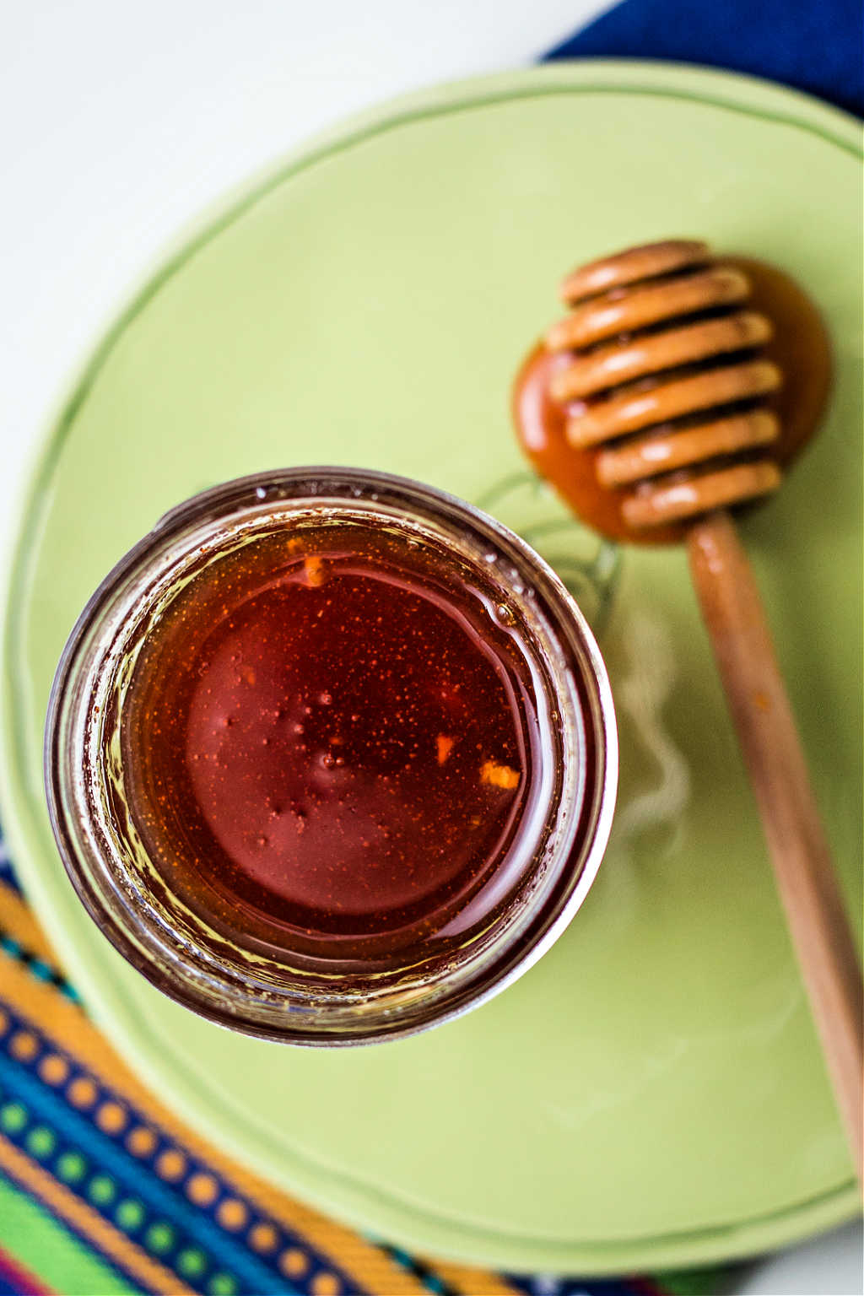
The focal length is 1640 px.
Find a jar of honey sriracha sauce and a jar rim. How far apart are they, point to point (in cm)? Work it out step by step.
Jar of honey sriracha sauce: at (329, 756), depth ~ 22.2 cm
Jar rim: at (94, 665), depth ~ 21.6 cm
Gap in the image plane ~ 3.3 cm
Depth gap = 22.2 - 21.6 = 0.6 cm
Total distance = sqrt(gap in the image plane**2 + depth gap**2) = sqrt(3.3**2 + 0.6**2) = 3.4 cm
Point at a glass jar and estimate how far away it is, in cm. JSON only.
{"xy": [232, 947], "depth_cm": 22.5}
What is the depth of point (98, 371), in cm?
24.4
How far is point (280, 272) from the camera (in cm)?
24.4
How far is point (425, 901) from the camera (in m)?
0.225
